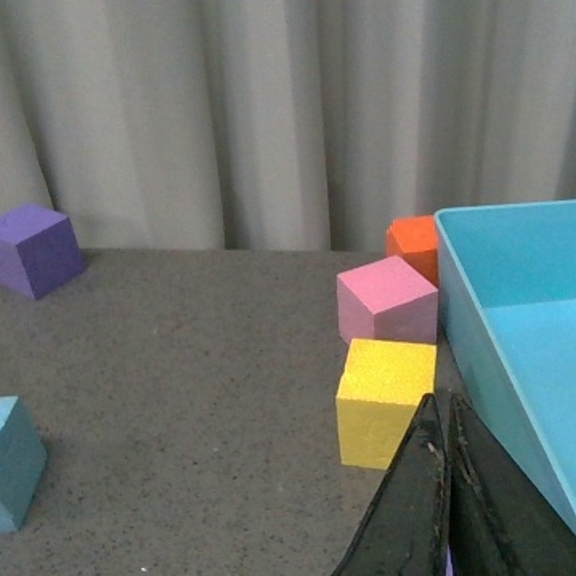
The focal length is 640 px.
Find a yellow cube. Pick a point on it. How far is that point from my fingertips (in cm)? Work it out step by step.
Where the fingertips would meet: pixel (423, 411), depth ≈ 10.0 cm
Yellow cube: pixel (387, 398), depth ≈ 38.6 cm
Forward = object depth - fingertip depth = 38.6 - 10.0 = 28.6 cm
Right of the fingertips ≈ 0.1 cm
Down from the fingertips ≈ 5.6 cm
Total distance = √(forward² + right² + down²) = √(28.6² + 0.1² + 5.6²) = 29.1 cm
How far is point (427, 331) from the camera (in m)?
0.509
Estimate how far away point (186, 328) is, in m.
0.557
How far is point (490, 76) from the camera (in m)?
0.647
